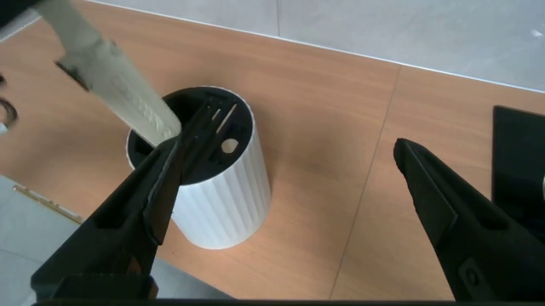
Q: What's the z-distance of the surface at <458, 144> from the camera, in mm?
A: Estimated at 536 millimeters.
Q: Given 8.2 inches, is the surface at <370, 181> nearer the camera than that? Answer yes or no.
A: No
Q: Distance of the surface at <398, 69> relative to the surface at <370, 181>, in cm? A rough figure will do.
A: Straight line: 33 centimeters.
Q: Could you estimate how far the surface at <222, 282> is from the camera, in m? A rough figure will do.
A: Looks like 0.41 meters.
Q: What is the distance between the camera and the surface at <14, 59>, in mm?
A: About 840 millimeters from the camera.
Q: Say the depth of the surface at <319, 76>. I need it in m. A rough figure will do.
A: Estimated at 0.68 meters.
